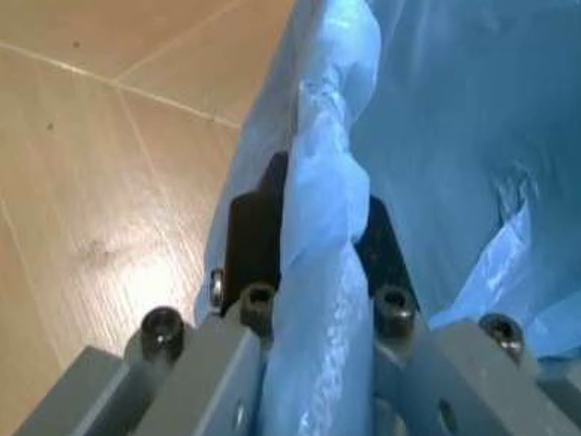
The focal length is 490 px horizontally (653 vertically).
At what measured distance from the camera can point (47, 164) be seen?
46.5 centimetres

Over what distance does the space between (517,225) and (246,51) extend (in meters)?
0.34

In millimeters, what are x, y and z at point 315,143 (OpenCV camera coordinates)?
(6, -12, 105)

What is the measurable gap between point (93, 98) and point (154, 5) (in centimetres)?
10.3

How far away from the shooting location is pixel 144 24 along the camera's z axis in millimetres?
508

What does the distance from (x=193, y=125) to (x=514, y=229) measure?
334 millimetres

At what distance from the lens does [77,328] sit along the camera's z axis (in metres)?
0.45

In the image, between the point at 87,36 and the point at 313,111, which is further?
the point at 87,36

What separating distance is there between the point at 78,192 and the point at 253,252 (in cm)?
41.5

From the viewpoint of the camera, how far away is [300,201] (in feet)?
0.33

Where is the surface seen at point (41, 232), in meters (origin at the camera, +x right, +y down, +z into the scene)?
(-0.239, 0.011, 0.454)

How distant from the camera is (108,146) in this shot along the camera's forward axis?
47.9 cm

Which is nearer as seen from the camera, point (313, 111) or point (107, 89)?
point (313, 111)

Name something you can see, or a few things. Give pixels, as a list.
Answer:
- light-blue bag [562,90]

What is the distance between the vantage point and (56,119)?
47.4 centimetres

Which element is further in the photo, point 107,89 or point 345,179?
point 107,89

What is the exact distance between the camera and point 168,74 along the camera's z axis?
1.650ft

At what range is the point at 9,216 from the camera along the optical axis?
0.45m
